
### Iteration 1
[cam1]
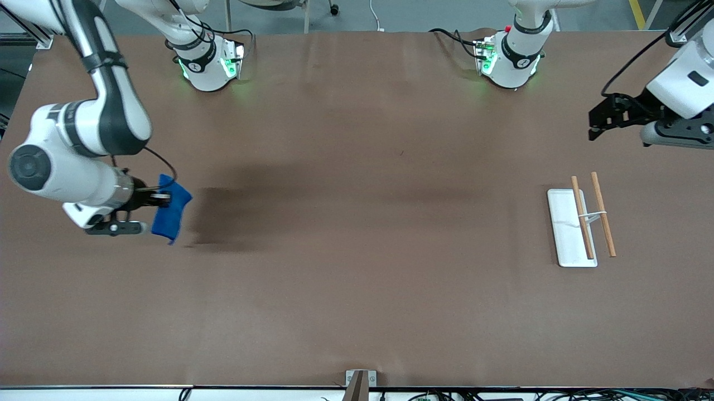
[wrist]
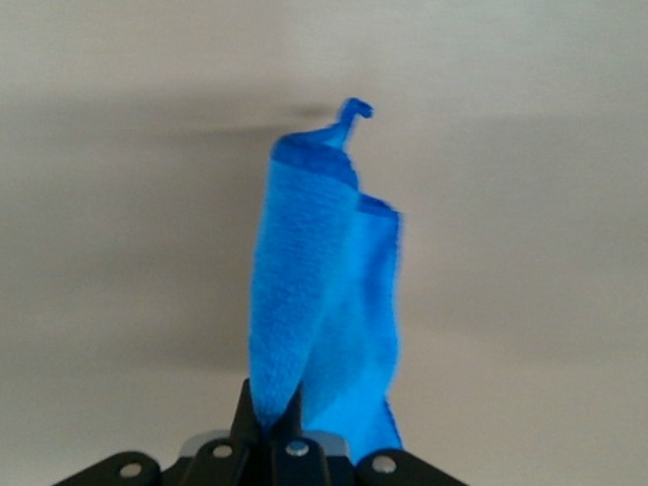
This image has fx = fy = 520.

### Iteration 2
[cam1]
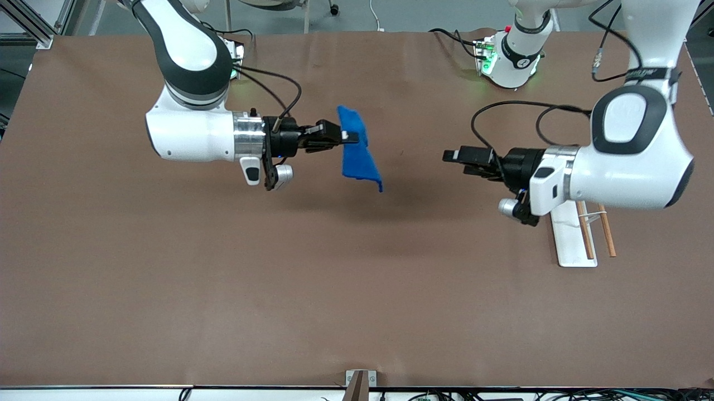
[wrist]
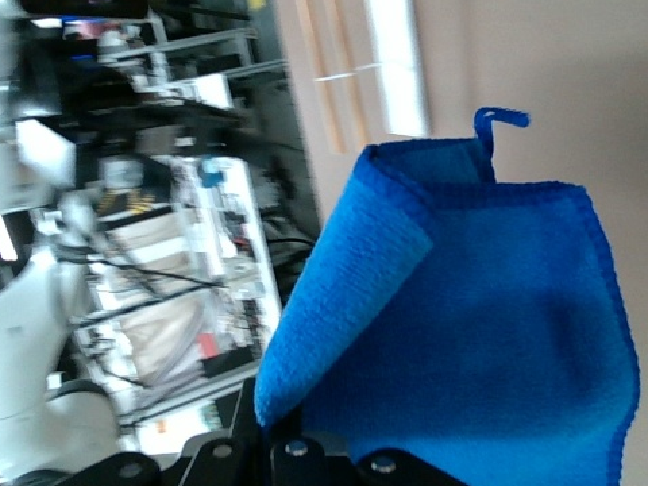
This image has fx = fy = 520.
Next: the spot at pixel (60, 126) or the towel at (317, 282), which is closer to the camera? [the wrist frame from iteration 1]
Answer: the towel at (317, 282)
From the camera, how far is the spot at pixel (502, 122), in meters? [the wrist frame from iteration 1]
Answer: 0.320 metres
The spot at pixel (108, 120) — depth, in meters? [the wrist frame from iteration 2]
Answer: 0.343 metres
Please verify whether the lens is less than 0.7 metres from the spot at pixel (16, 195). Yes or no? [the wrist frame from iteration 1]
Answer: yes
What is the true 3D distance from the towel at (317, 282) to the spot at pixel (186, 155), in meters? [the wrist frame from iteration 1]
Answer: 0.214 metres
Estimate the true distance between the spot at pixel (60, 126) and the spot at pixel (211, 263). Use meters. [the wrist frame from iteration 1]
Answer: 0.131 metres
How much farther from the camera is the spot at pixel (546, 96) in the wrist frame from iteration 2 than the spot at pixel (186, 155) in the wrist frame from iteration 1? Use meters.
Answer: 0.239 metres
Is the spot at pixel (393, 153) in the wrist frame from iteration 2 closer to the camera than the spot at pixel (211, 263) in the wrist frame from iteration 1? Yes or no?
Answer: yes
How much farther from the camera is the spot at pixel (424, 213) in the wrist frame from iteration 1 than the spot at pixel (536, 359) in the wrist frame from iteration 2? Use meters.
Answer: 0.173 metres
